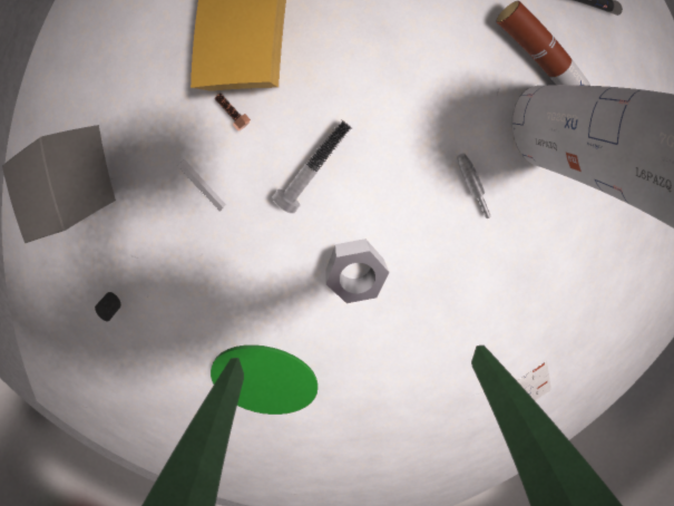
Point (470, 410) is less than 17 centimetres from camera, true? no
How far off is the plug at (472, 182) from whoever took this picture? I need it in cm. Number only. 15.0
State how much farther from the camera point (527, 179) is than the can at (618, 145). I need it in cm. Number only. 9.1
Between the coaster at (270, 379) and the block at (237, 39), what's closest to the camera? block
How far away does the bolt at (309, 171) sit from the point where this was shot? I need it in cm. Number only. 14.1
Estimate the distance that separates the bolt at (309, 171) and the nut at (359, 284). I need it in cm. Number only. 7.6
